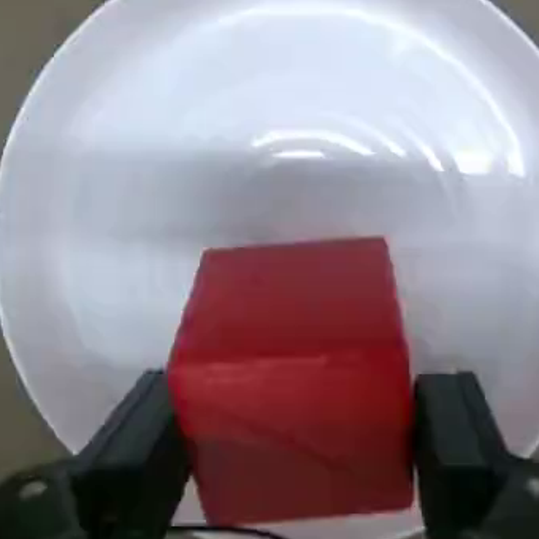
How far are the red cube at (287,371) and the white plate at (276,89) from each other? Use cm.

10.3 cm.

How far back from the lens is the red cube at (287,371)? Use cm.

11.6 cm.

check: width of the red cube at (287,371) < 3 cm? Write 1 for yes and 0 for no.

0

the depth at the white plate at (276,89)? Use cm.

19.2 cm.

